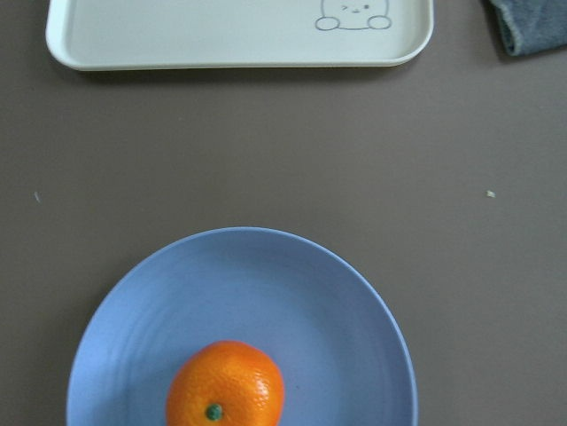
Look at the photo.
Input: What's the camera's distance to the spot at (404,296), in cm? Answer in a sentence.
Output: Measured from the camera, the spot at (404,296) is 29.3 cm away.
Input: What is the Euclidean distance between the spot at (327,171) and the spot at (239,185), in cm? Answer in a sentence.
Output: The estimated distance from the spot at (239,185) to the spot at (327,171) is 6.8 cm.
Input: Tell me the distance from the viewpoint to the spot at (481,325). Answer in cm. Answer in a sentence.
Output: The range from the camera to the spot at (481,325) is 28.7 cm.
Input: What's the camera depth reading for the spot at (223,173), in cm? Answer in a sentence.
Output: In this image, the depth of the spot at (223,173) is roughly 31.6 cm.
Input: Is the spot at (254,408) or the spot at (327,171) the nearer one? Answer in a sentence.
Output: Between the spot at (327,171) and the spot at (254,408), the nearer to the camera turns out to be the spot at (254,408).
